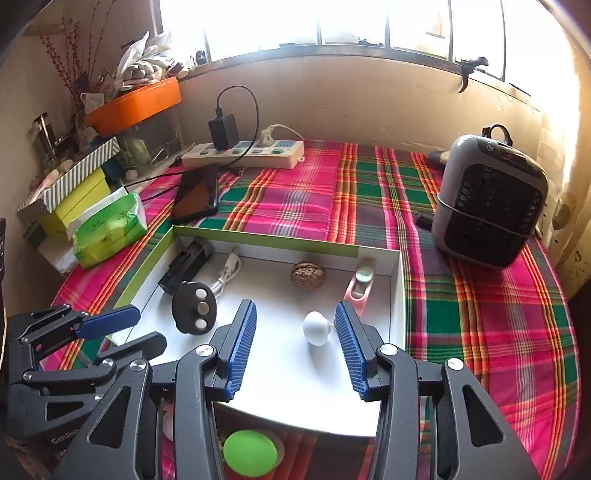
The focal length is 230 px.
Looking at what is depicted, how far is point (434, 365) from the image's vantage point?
2.70 inches

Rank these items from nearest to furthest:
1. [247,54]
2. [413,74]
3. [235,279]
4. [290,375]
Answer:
[290,375]
[235,279]
[413,74]
[247,54]

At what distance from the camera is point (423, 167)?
1.215 ft

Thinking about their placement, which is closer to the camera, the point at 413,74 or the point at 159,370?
the point at 159,370

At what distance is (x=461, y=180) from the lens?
0.530 ft

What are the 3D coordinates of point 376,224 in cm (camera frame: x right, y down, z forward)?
(9.6, -1.9, 26.3)

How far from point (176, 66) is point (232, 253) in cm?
52.0

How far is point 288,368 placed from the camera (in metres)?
0.155

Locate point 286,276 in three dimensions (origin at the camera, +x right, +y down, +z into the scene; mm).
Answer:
(-8, 35, 218)

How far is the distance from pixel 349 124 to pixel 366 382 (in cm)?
50.4

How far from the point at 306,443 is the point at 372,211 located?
0.837ft

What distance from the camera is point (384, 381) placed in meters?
0.064

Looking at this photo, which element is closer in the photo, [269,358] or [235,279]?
[269,358]

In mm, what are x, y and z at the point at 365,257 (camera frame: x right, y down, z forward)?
(61, 15, 196)

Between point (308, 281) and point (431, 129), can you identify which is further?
point (431, 129)

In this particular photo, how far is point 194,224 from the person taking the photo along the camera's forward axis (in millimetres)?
293

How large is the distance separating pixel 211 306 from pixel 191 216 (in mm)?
161

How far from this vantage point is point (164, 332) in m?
0.179

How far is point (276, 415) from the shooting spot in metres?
0.128

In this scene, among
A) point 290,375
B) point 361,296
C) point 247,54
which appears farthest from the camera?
point 247,54

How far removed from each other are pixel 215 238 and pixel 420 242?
0.225 m

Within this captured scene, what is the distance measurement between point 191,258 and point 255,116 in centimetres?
42.2

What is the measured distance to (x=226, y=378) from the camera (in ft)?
0.220
